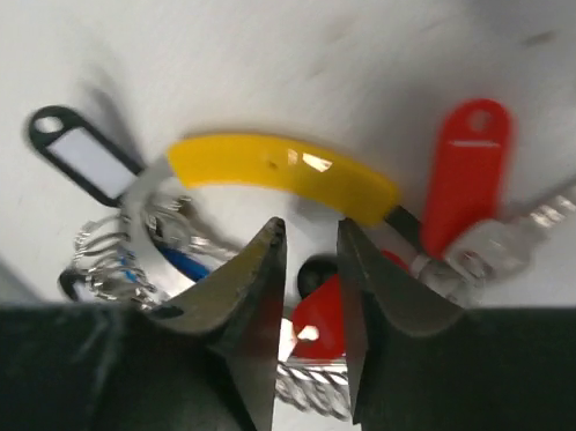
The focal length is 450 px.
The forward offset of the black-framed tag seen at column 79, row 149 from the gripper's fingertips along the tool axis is 3 cm.
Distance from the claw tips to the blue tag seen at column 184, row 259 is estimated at 6 cm.
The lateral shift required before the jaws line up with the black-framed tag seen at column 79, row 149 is 9 cm to the left.
